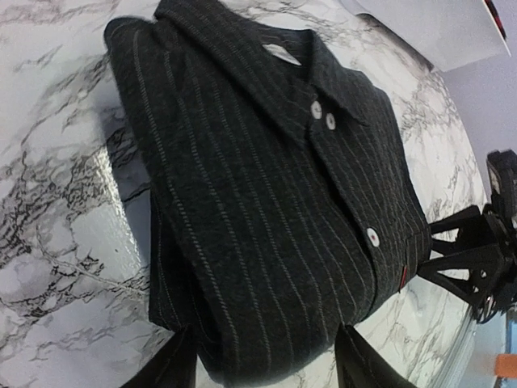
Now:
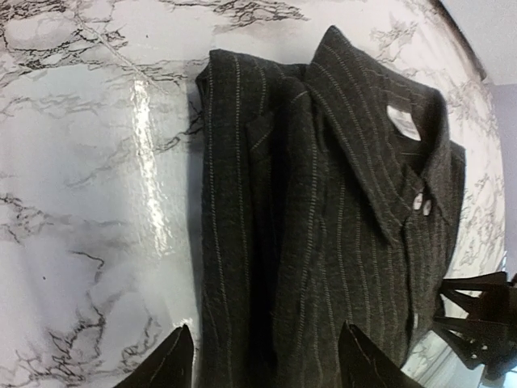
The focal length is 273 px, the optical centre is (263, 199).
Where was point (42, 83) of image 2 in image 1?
[51, 325]
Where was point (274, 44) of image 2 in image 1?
hidden
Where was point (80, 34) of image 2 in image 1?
[56, 269]
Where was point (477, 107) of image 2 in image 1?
[433, 106]
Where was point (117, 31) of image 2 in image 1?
[86, 254]
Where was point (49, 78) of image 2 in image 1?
[54, 318]
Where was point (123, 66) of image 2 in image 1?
[109, 287]
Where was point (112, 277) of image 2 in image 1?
out of view
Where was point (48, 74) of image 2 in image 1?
[51, 316]
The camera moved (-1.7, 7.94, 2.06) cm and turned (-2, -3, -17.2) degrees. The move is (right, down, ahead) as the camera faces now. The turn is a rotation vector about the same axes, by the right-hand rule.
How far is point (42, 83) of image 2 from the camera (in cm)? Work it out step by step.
Same point in image 1: (51, 325)
Lens distortion: too large to triangulate
Estimated depth ≈ 8.8 cm
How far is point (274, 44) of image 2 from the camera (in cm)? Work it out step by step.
Same point in image 1: hidden, so can't triangulate
Estimated depth ≈ 14.8 cm
